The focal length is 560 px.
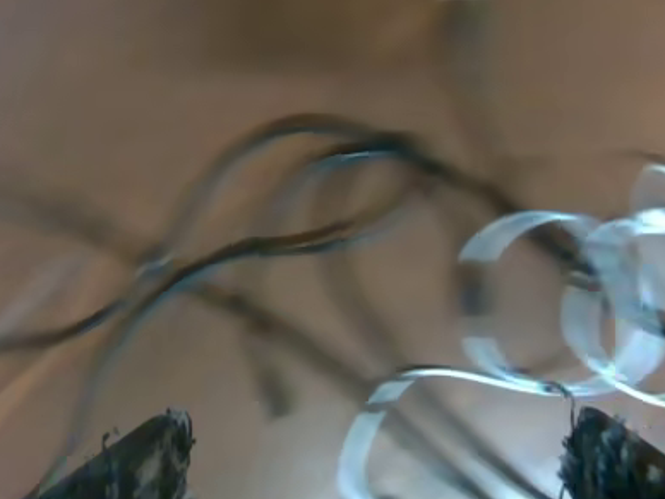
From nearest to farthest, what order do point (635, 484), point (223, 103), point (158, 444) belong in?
point (635, 484), point (158, 444), point (223, 103)

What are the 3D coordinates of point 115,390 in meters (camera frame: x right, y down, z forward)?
(-0.124, 0.081, 0.324)

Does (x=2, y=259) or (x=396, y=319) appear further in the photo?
(x=2, y=259)

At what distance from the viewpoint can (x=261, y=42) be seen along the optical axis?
0.319m

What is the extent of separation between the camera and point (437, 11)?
307 millimetres

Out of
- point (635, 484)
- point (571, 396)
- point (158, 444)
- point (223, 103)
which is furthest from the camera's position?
point (223, 103)

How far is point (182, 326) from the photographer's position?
0.320 meters

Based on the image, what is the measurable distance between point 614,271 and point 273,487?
0.224m

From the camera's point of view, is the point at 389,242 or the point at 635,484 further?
the point at 389,242

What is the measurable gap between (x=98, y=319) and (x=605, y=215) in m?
0.291

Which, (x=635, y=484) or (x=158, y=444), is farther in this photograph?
(x=158, y=444)

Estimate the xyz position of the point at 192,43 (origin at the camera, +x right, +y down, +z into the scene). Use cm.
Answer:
(-7.9, -11.7, 32.4)

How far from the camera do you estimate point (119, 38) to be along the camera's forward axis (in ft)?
1.081

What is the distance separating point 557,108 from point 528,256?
0.082 m

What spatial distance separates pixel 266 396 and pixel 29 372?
0.463ft

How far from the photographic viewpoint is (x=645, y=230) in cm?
29.0

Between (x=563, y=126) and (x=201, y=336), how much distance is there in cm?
23.2

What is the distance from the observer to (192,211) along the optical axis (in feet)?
1.055

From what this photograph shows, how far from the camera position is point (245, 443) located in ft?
1.031

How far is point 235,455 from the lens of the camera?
0.315 m

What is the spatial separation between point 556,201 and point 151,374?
0.247m

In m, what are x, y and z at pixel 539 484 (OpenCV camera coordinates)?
(0.113, 0.129, 0.294)

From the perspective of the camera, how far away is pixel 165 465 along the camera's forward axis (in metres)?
0.090
